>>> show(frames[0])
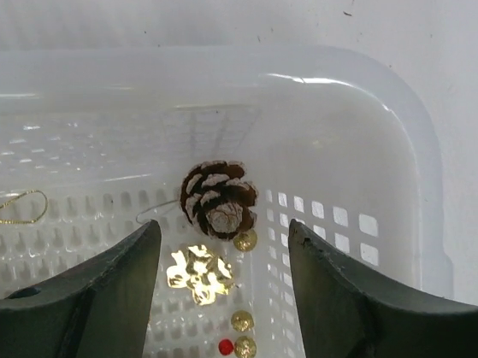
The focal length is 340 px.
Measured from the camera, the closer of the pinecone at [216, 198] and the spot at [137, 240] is the spot at [137, 240].
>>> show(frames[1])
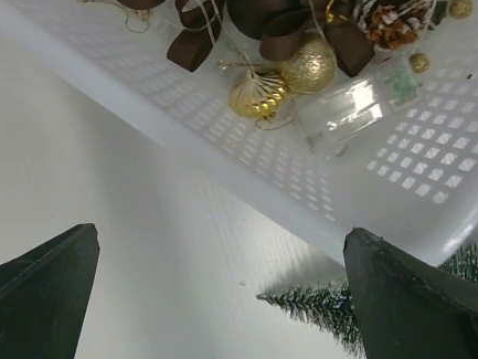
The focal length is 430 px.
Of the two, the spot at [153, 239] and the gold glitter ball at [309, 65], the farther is the spot at [153, 239].
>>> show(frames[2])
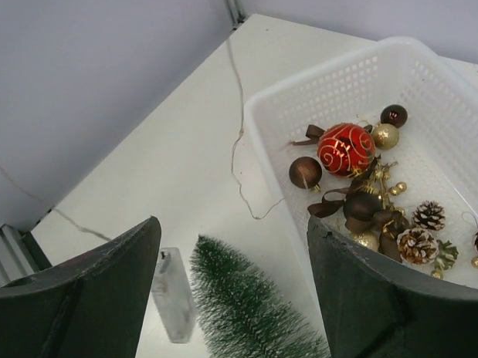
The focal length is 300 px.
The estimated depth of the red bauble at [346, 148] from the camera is 39.1 centimeters.
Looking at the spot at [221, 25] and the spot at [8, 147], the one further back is the spot at [221, 25].
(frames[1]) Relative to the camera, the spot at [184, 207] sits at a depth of 31.0 centimeters.
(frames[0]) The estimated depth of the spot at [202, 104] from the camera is 8.9 centimeters.
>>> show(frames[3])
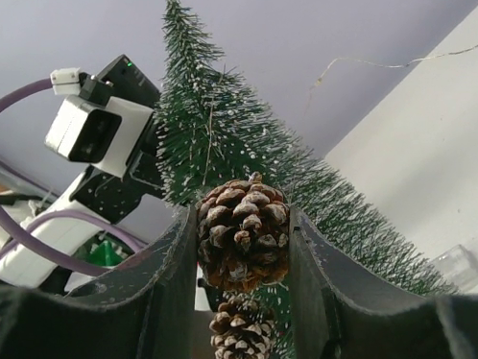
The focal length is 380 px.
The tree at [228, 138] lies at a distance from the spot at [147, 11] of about 50.5 centimeters.
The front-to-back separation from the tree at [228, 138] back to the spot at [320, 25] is 44.7 centimeters.
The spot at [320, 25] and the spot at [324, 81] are 10.5 centimeters apart.
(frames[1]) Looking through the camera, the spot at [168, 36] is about 29.3 centimeters away.
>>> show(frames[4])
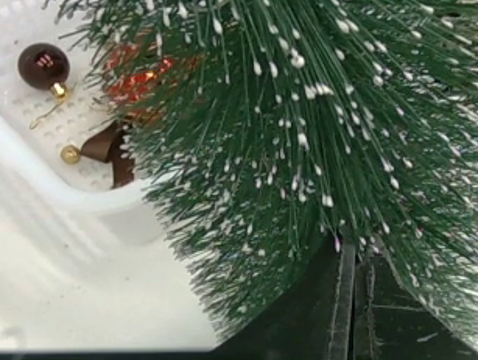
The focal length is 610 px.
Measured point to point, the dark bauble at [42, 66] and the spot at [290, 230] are 41.5 centimeters apart.
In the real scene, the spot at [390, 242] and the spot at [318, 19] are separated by 5.7 centimeters, point to point.
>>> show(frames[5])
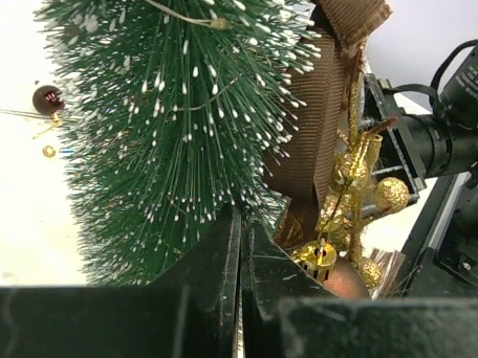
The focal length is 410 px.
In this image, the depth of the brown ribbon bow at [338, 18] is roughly 11.1 centimeters.
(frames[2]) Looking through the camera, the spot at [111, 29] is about 59.7 centimeters away.
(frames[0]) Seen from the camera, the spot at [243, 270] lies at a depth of 19.5 centimeters.
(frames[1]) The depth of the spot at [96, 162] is 30.6 centimeters.
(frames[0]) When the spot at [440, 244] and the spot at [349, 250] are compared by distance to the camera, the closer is the spot at [440, 244].
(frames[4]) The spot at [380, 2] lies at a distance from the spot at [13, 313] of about 35.2 centimeters.
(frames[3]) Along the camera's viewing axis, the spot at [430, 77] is 59.2 centimeters out.
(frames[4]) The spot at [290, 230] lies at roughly 13.7 centimeters from the camera.
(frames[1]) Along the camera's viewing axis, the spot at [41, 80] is 29.8 centimeters out.
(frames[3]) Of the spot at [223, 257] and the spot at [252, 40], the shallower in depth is the spot at [223, 257].
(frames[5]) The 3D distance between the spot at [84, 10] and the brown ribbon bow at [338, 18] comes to 6.9 centimeters.
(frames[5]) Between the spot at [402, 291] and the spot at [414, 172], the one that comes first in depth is the spot at [414, 172].
